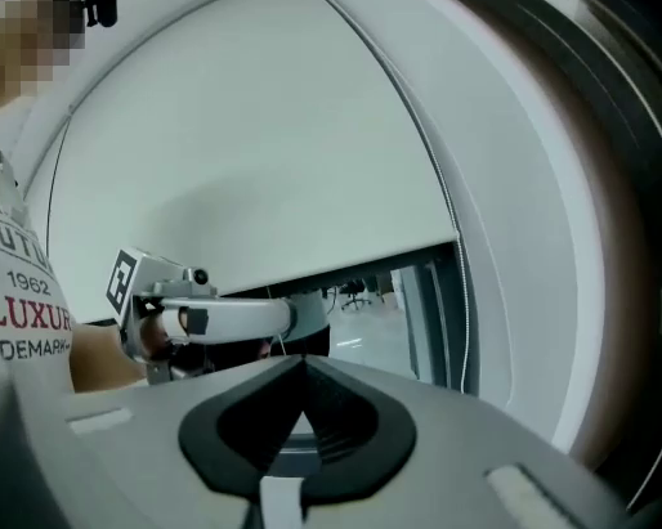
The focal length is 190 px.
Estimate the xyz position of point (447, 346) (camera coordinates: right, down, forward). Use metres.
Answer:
(0.341, 0.236, 0.505)

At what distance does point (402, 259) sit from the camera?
0.431 m

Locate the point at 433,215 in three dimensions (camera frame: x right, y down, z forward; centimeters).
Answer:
(22.3, -10.4, 39.5)

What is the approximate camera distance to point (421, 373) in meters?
0.808

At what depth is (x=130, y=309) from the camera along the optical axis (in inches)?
4.17

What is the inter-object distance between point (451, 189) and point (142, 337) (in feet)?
1.766

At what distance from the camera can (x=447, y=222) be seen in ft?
1.285

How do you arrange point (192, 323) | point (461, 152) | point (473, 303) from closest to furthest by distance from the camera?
point (192, 323), point (461, 152), point (473, 303)

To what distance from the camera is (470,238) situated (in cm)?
35.7

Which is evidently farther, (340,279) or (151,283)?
(340,279)

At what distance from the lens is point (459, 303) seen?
419mm

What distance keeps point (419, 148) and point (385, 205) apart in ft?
0.549

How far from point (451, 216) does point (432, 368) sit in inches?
20.70

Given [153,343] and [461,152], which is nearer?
[153,343]

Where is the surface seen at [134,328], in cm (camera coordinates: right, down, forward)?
(-15.8, 5.4, 10.7)

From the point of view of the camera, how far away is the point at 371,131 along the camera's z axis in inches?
15.67

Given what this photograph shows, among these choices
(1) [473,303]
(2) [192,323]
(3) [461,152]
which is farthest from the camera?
(1) [473,303]

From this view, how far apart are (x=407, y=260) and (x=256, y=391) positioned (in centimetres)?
42.4

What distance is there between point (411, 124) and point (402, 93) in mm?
92

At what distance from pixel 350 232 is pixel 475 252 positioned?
10.13 inches

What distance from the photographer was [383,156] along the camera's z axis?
396 mm

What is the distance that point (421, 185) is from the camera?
1.313 feet
